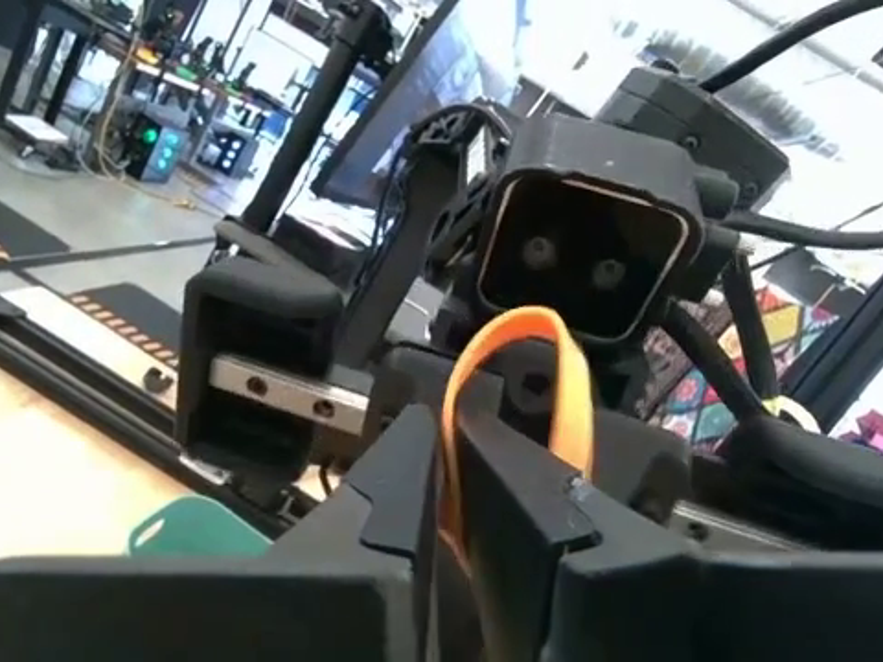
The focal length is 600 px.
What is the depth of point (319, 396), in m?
0.166
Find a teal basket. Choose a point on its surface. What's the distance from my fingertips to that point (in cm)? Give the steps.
Where the fingertips would meet: pixel (439, 441), depth ≈ 11.0 cm
Teal basket: pixel (192, 530), depth ≈ 47.4 cm
Forward = object depth − fingertip depth = 47.4 − 11.0 = 36.4 cm
Right of the fingertips ≈ -16.3 cm
Down from the fingertips ≈ 13.5 cm
Distance = √(forward² + right² + down²) = √(36.4² + (-16.3)² + 13.5²) = 42.1 cm
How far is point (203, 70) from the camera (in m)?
4.418
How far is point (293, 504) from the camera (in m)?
0.602
